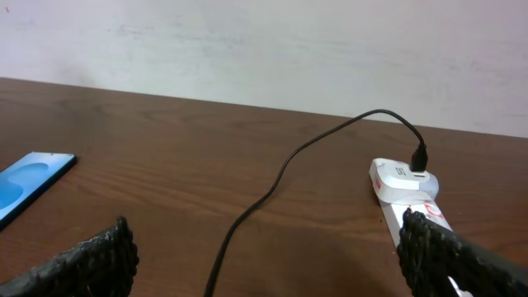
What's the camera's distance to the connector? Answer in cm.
32.1 cm
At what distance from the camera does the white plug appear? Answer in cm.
31.0 cm
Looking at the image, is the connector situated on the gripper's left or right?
right
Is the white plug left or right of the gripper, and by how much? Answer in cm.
16.5 cm to the right
